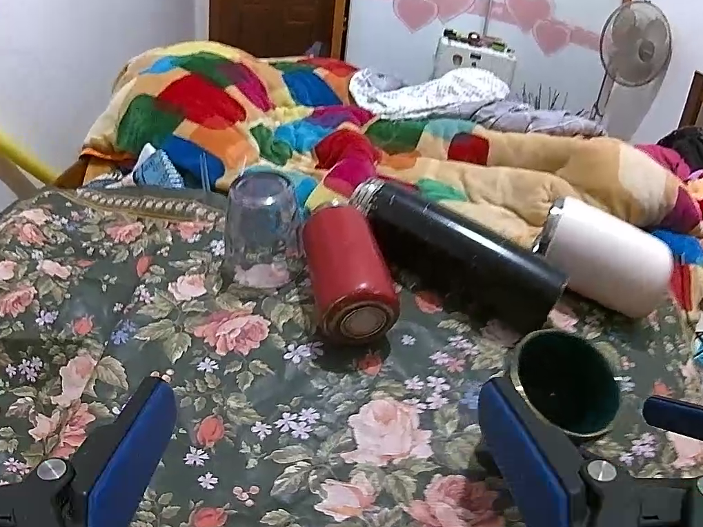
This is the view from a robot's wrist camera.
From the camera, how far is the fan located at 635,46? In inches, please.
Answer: Approximately 49.0 inches
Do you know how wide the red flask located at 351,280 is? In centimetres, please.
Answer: Approximately 5.6 centimetres
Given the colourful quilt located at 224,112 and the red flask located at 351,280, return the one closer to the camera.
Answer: The red flask
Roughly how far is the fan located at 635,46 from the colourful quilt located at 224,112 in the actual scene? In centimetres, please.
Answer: Approximately 169.2 centimetres
